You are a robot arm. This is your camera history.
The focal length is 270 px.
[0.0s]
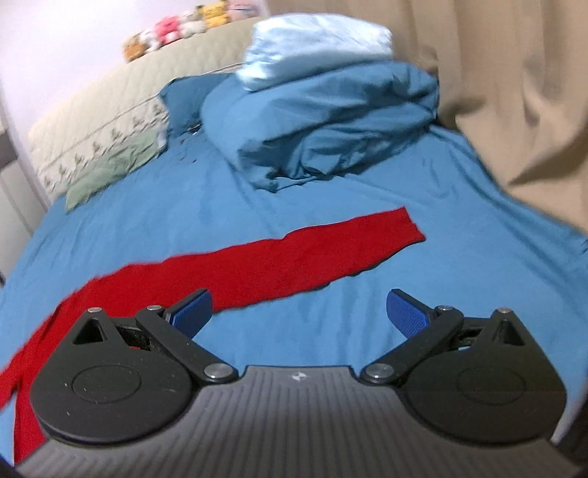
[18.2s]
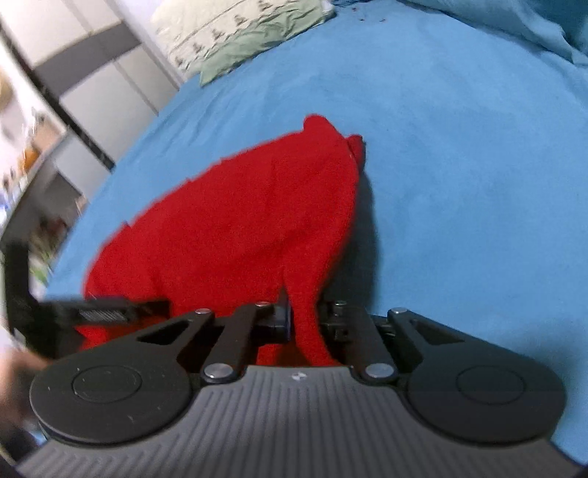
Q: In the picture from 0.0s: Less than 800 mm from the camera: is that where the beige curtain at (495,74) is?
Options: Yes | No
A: Yes
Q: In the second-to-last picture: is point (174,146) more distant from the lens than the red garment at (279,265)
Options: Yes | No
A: Yes
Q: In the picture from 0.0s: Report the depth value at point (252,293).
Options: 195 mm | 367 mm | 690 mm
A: 367 mm
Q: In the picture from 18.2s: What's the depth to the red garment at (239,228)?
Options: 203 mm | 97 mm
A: 203 mm
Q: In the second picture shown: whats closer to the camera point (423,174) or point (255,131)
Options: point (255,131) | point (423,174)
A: point (423,174)
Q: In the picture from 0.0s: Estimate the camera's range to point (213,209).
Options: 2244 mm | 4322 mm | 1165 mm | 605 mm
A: 605 mm
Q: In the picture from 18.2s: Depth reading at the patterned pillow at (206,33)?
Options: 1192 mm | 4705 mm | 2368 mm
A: 1192 mm
